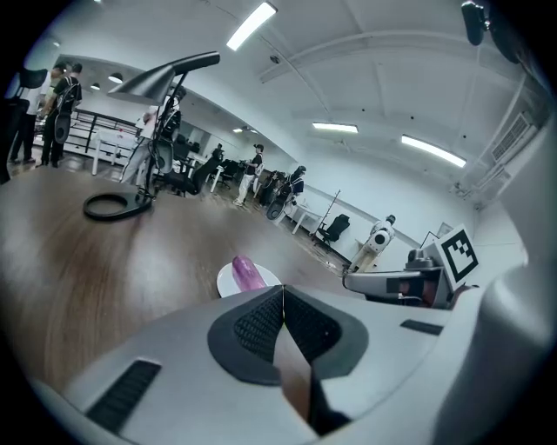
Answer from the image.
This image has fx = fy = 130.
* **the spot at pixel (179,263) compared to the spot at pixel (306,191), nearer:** spot at pixel (179,263)
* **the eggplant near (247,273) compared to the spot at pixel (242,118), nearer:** eggplant near (247,273)
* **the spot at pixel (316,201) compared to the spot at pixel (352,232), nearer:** spot at pixel (352,232)
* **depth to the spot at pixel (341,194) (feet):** 12.0
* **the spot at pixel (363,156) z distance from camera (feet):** 11.0
